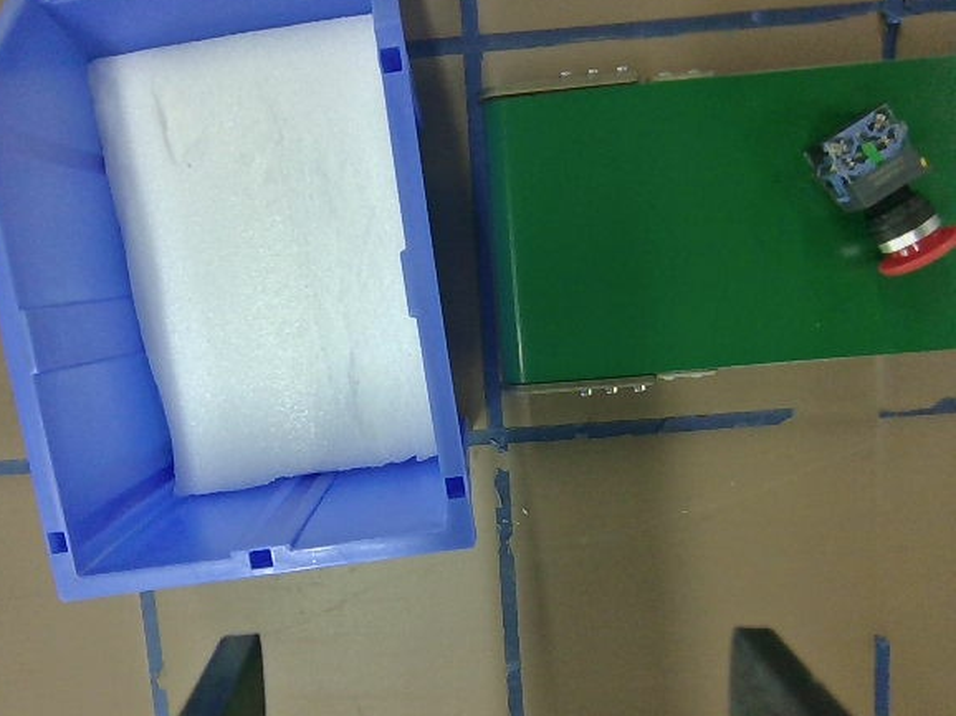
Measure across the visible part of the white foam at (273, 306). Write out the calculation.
Physical span: about 25.4 cm
Edge pixels: (228, 36), (302, 473)
Span in pixels = sqrt((302 - 228)^2 + (473 - 36)^2) = 443 px
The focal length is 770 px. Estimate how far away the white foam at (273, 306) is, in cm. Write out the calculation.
Depth = focal length * physical span / span in pixels = 770 * 25.4 / 443 = 44.1 cm
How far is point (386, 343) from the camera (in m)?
0.449
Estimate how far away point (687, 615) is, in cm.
50.0
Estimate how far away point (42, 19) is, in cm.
40.1
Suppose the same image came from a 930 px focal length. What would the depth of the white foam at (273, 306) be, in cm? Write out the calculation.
Depth = focal length * physical span / span in pixels = 930 * 25.4 / 443 = 53.3 cm
